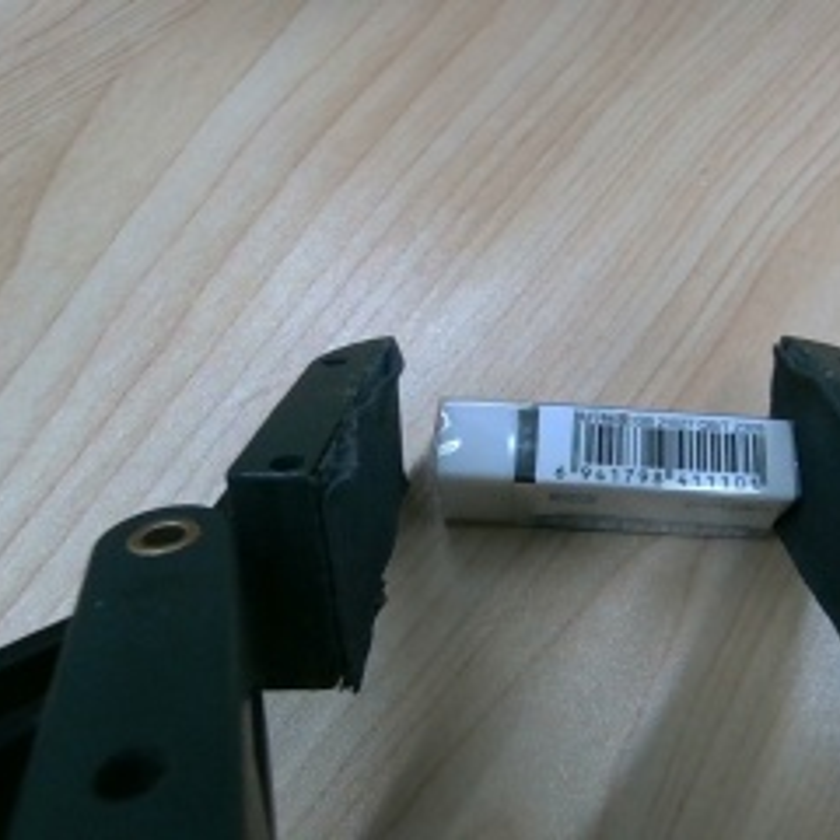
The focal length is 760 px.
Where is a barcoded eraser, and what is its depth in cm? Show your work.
Position in the image: (617, 467)
Edges: (431, 460), (798, 478)
Span in pixels = √((798 − 431)² + (478 − 460)²) = 367 px
Actual span ≈ 4.3 cm
Distance from the camera = focal length × actual span ÷ span in pixels = 760 × 4.3 ÷ 367 = 8.9 cm
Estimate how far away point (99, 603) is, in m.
0.060
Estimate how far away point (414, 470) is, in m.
0.108
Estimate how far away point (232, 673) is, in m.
0.054
